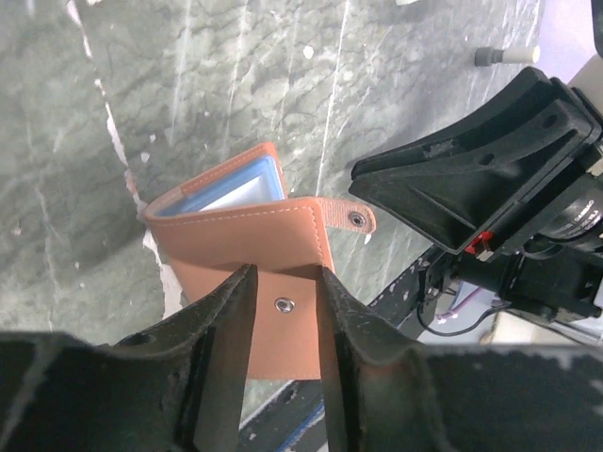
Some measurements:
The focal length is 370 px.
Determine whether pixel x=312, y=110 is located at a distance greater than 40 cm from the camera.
Nope.

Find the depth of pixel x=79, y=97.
13.3 cm.

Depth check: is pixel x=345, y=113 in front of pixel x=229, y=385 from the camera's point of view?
Nope.

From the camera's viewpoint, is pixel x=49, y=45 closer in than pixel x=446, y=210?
Yep.

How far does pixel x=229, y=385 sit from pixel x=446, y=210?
Straight line: 17.4 cm.

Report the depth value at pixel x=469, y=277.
Roughly 45.6 cm.

